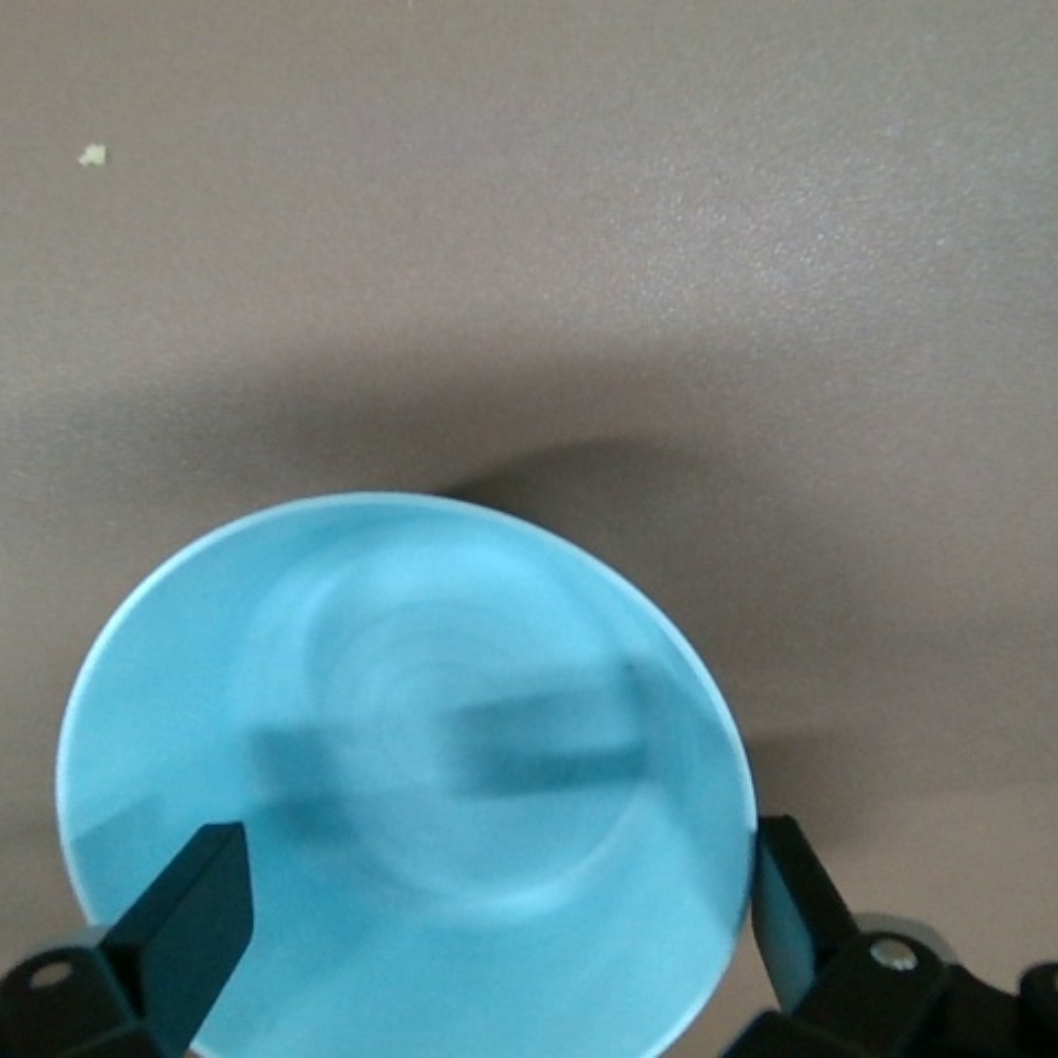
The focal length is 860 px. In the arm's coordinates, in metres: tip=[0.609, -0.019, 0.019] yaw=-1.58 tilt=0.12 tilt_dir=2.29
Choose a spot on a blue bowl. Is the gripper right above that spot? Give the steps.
Blue bowl: pixel (472, 750)
Where the gripper would land: (517, 787)
Gap right in the picture ~ -0.009 m
Gap up in the picture ~ 0.008 m
Picture right, in the arm's axes = (cos(yaw), sin(yaw)) = (cos(-1.58), sin(-1.58)) = (-0.009, -1.000)
Picture up, in the arm's axes = (-sin(yaw), cos(yaw)) = (1.000, -0.009)
Move = gap right * picture right + gap up * picture up = -0.009 * (-0.009, -1.000) + 0.008 * (1.000, -0.009) = (0.008, 0.009) m
Target = tip + move = (0.609, -0.019) + (0.008, 0.009) = (0.617, -0.010) m
Length of the move = sqrt(0.008**2 + 0.009**2) = 0.012 m
Lined up (within 0.02 m)? 0.012 < 0.02, so yes
